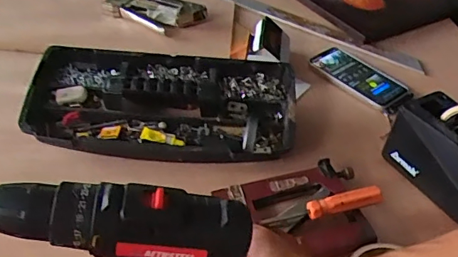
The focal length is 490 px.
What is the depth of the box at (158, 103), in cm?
68.4
